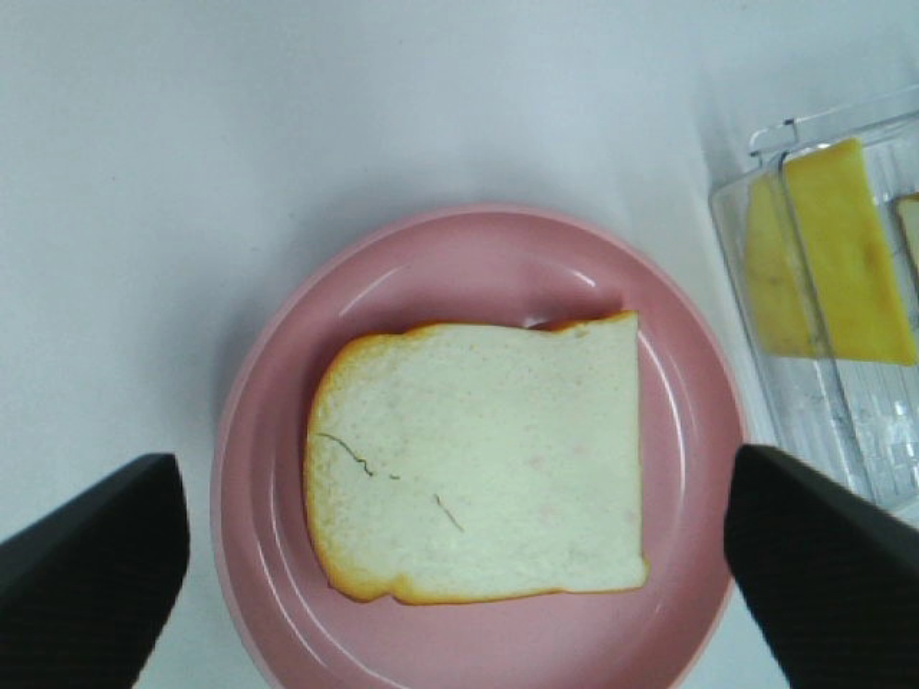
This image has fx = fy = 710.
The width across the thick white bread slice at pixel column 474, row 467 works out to 132 mm.
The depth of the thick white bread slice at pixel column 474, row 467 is 264 mm.
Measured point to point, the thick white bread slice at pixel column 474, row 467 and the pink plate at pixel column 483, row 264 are 80 mm apart.
